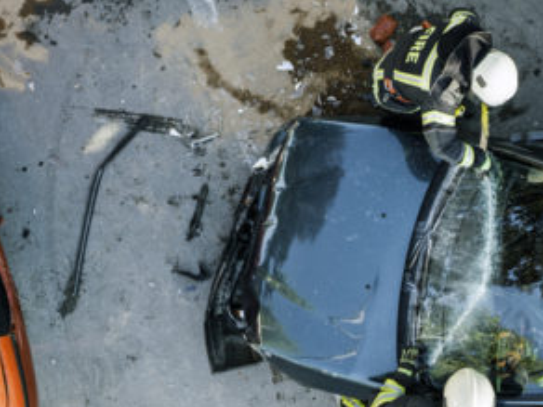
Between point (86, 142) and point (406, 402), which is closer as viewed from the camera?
point (406, 402)

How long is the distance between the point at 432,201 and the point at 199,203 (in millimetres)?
1928

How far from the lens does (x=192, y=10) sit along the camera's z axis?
4786 mm

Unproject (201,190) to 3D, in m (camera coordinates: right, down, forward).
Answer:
(-0.49, -0.09, 4.64)

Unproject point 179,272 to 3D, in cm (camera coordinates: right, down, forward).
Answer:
(-65, 50, 459)

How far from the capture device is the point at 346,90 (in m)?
4.56

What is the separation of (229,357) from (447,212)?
183cm

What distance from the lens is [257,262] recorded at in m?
3.48

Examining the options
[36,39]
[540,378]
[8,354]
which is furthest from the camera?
[36,39]

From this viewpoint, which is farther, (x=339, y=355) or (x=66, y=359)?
(x=66, y=359)

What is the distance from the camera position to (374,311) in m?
3.26

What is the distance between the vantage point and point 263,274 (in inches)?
136

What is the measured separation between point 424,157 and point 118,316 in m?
2.55

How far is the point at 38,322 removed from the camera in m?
4.71

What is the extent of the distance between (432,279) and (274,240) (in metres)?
0.91

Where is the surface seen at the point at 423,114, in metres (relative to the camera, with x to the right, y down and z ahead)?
(0.85, -0.50, 3.35)

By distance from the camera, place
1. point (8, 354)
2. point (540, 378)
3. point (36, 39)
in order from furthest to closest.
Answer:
point (36, 39) → point (8, 354) → point (540, 378)

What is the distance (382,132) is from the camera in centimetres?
348

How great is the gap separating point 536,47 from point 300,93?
182cm

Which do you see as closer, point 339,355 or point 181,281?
point 339,355

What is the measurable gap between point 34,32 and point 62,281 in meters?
1.85

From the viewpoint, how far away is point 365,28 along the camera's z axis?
4.58 metres

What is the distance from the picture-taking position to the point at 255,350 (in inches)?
151
